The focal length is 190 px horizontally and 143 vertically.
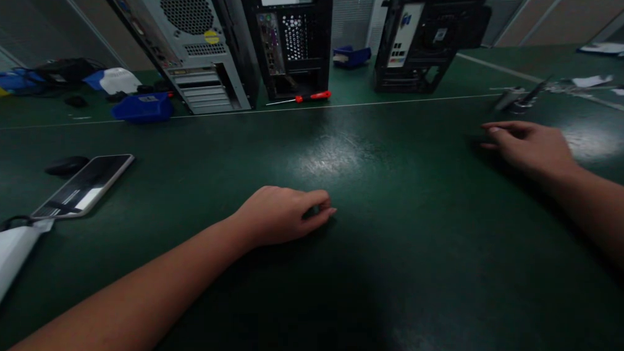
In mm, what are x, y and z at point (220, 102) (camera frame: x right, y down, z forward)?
(-250, -263, 487)

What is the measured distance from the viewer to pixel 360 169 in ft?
1.120

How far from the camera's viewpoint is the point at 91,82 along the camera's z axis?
65.7cm

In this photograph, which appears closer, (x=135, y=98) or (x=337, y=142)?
(x=337, y=142)

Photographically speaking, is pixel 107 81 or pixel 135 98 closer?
pixel 135 98

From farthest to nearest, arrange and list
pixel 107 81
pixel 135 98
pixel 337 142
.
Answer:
pixel 107 81, pixel 135 98, pixel 337 142

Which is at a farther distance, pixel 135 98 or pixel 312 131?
pixel 135 98

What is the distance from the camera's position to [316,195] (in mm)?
242

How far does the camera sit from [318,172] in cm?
33.6

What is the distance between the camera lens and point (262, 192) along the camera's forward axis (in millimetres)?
253

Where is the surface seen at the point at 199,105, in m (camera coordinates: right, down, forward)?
(-0.309, -0.254, 0.491)

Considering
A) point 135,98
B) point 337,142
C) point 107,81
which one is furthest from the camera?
point 107,81

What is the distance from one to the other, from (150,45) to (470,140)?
70.4 centimetres

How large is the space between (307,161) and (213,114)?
1.242 ft

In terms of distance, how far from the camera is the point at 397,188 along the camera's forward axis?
1.031ft

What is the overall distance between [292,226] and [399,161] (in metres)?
0.250

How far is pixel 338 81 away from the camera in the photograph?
68.3 cm

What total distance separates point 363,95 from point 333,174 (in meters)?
0.437

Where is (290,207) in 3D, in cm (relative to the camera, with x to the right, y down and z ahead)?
(-2.4, 4.6, 22.1)

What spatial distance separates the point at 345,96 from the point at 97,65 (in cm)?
120.6

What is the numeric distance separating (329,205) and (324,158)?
0.448ft

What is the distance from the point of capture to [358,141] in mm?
406

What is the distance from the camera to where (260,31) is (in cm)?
38.7
